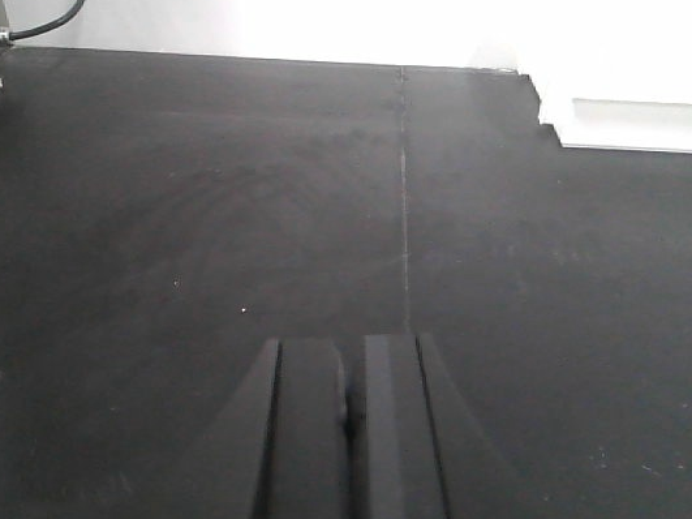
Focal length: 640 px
> I need the actual distance from the spot at pixel (153, 449) to the spot at pixel (37, 99), not the on-screen one. [centimetres]
44.4 centimeters
> What is the distance between the camera and the spot at pixel (37, 99) in centimetres?
60.2 centimeters
> How distant is the spot at pixel (64, 228) from the spot at pixel (381, 188) in centimetres?
22.5 centimeters
> Camera-to-spot at pixel (64, 228) range in centimetres?
42.8 centimeters
> How far away does the spot at pixel (381, 188) sit from the point where this was shot in centimetres?
48.5 centimeters
